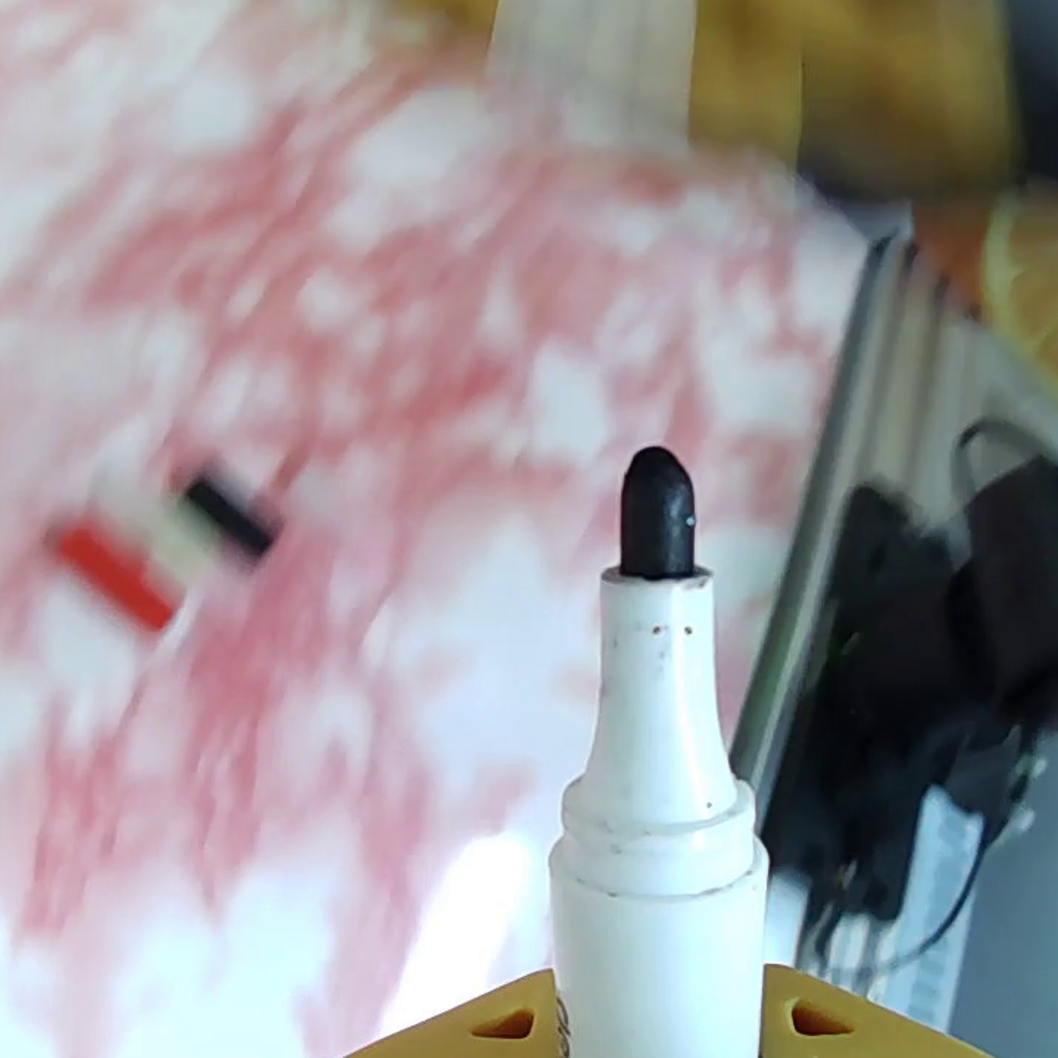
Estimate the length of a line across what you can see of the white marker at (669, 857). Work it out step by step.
Physical size ≈ 1.4 cm
Edge pixels: (551, 857), (765, 857)
Size in pixels = 765 − 551 = 214 px
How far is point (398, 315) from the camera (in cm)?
34.3
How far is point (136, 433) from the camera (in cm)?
26.6
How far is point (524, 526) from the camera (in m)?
0.341
